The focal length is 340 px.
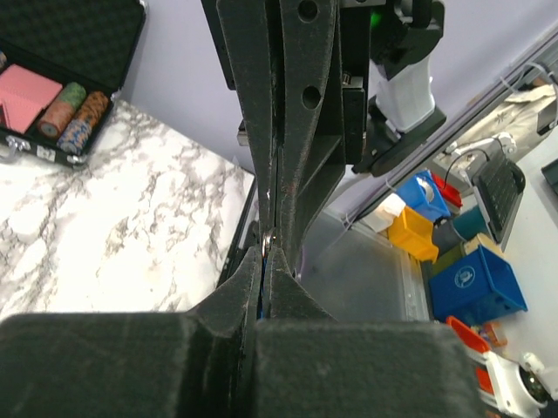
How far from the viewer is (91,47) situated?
0.710m

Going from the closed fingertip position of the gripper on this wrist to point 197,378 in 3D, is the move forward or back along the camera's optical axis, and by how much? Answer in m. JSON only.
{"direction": "back", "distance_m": 0.105}

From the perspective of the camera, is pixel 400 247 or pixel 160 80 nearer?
pixel 160 80

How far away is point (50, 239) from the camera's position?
55.1 centimetres

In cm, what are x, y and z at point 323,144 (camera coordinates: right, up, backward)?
(2.2, 3.7, -18.1)

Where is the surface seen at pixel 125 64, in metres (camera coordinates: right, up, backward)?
(-0.340, 0.325, -0.742)

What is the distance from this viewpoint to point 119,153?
724mm

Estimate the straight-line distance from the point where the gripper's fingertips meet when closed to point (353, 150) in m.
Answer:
0.087

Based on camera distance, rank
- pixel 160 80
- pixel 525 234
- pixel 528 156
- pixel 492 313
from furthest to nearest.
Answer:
pixel 528 156 → pixel 525 234 → pixel 492 313 → pixel 160 80

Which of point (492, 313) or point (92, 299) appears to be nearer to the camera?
point (92, 299)

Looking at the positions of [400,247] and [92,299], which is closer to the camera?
[92,299]

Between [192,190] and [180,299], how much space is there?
0.864 ft

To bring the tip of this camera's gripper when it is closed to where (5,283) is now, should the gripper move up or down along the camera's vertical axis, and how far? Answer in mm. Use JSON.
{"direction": "down", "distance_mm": 82}

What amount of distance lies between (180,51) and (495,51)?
66.0 centimetres

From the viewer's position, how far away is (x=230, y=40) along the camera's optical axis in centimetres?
14.5

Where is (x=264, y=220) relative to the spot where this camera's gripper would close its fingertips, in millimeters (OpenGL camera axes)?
(-1, 15, -7)

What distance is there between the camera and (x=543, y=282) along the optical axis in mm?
2158

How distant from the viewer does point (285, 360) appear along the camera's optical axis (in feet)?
0.101

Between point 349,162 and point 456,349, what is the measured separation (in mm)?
178

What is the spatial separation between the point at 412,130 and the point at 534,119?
135.9 centimetres

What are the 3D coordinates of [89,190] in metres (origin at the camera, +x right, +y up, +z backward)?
(-0.361, 0.043, -0.638)

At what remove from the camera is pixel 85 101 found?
2.322 ft

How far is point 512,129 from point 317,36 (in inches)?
65.01

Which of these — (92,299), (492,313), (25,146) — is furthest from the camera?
(492,313)

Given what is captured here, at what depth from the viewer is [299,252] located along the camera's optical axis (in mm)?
168

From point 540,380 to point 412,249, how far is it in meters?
0.454

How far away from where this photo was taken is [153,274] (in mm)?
612
